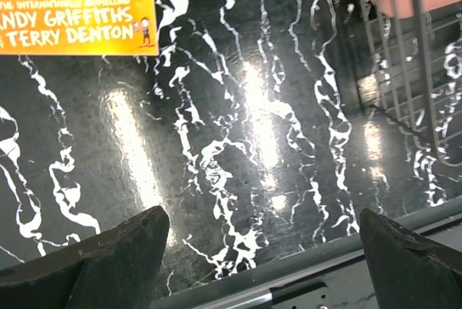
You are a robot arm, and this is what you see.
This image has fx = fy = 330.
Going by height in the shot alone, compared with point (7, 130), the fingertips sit lower.
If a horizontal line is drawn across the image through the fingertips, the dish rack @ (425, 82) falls above it.
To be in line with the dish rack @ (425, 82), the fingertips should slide 12cm right.
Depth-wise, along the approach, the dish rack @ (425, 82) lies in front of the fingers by 13cm.
